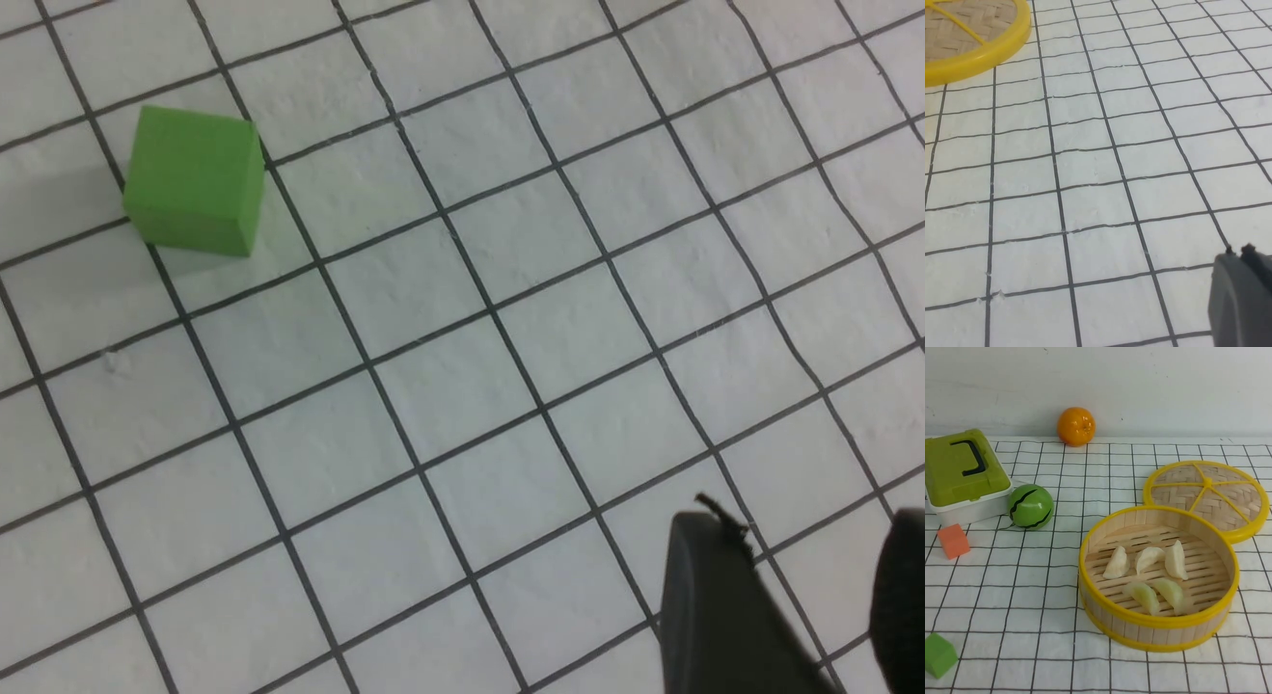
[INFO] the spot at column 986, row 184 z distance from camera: 12.6 in.
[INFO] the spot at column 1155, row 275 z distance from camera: 10.1 in.
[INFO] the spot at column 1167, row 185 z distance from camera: 12.2 in.
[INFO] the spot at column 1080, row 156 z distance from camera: 13.3 in.
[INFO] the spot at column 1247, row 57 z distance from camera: 17.0 in.
